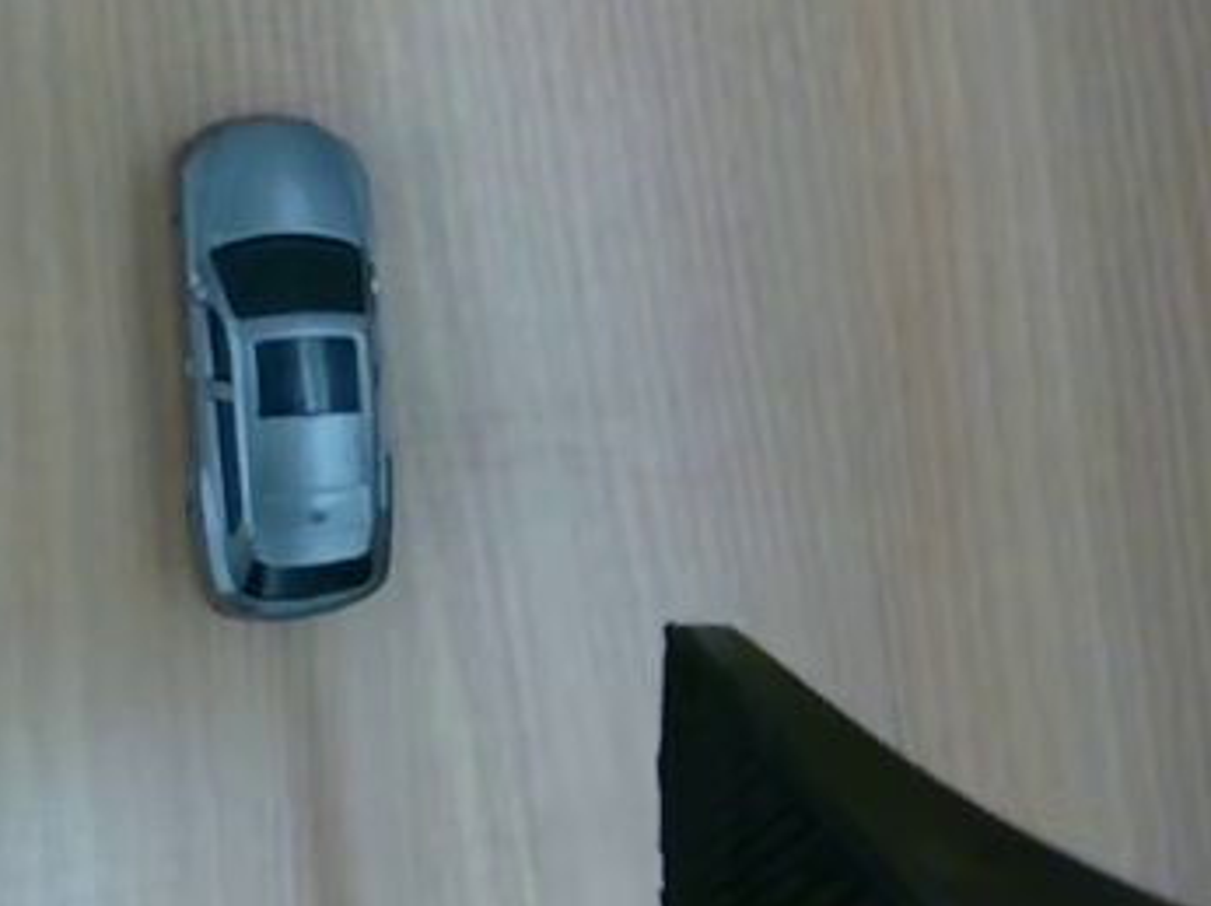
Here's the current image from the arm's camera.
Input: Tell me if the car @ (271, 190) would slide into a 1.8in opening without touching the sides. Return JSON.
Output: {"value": true}
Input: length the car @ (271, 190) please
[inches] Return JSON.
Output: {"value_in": 2.7}
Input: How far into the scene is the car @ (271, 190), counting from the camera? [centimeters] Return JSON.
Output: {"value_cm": 18.5}
